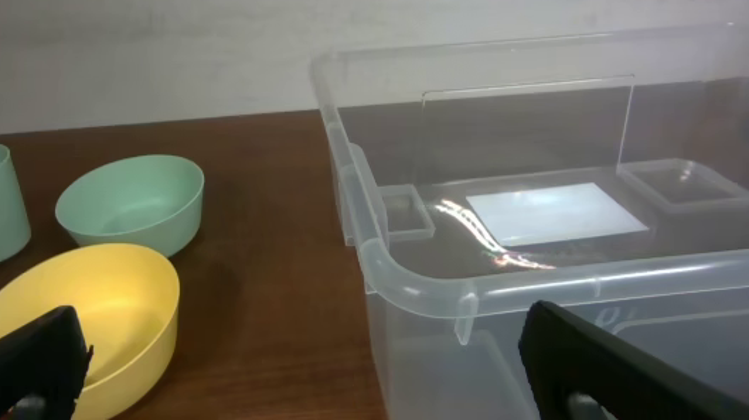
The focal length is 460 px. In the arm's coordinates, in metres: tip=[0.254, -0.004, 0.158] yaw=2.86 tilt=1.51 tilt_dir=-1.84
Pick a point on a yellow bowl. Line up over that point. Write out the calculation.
Yellow bowl: at (113, 279)
Where the gripper would land: below the image
Gap right in the image ~ -0.142 m
Gap up in the image ~ 0.170 m
Image right, in the arm's axes = (cos(yaw), sin(yaw)) = (cos(2.86), sin(2.86)) = (-0.961, 0.278)
Image up, in the arm's axes = (-sin(yaw), cos(yaw)) = (-0.278, -0.961)
Move = gap right * image right + gap up * image up = -0.142 * (-0.961, 0.278) + 0.170 * (-0.278, -0.961) = (0.089, -0.203) m
Target = tip + move = (0.254, -0.004) + (0.089, -0.203) = (0.343, -0.207) m
Length of the move = sqrt(0.089**2 + (-0.203)**2) = 0.222 m
Lined up before the move (within 0.02 m)? 0.222 >= 0.02, so no
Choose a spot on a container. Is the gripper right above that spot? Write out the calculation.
Container: at (548, 157)
Where the gripper would land: below the image
Gap right in the image ~ 0.220 m
Gap up in the image ~ 0.320 m
Image right, in the arm's axes = (cos(yaw), sin(yaw)) = (cos(2.86), sin(2.86)) = (-0.961, 0.278)
Image up, in the arm's axes = (-sin(yaw), cos(yaw)) = (-0.278, -0.961)
Move = gap right * image right + gap up * image up = 0.220 * (-0.961, 0.278) + 0.320 * (-0.278, -0.961) = (-0.300, -0.246) m
Target = tip + move = (0.254, -0.004) + (-0.300, -0.246) = (-0.046, -0.250) m
Length of the move = sqrt((-0.300)**2 + (-0.246)**2) = 0.388 m
Lined up (within 0.02 m)? 0.388 >= 0.02, so no
